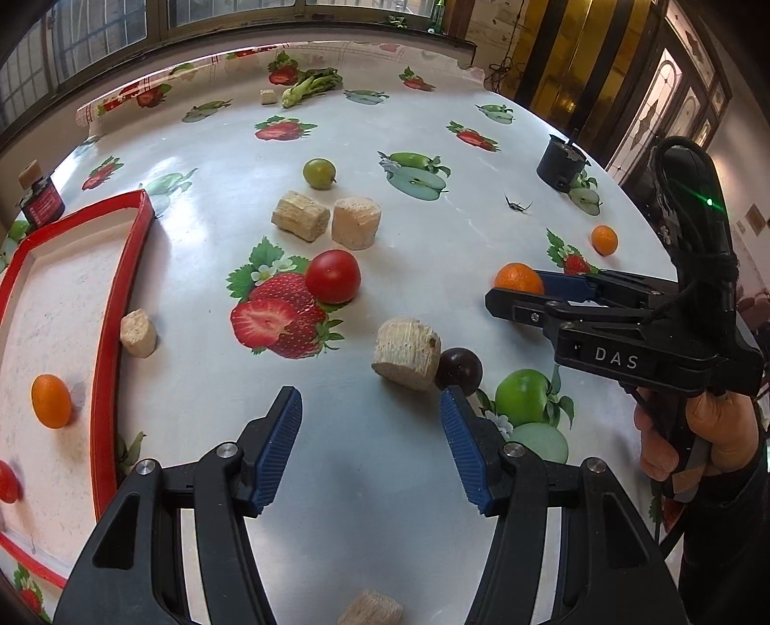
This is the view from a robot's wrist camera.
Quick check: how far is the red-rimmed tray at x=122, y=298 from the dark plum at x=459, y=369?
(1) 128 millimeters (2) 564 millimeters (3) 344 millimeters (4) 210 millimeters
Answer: 4
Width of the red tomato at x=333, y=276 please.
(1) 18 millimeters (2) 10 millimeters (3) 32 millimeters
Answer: 3
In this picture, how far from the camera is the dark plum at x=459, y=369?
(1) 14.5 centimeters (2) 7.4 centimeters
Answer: 1
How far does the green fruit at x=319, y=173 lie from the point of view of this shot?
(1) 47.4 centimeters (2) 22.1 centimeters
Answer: 2
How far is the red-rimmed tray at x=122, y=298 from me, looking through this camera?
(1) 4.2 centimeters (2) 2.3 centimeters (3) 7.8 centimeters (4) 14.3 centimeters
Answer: 4
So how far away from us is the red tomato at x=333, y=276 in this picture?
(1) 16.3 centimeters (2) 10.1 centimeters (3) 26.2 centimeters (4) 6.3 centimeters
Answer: 1
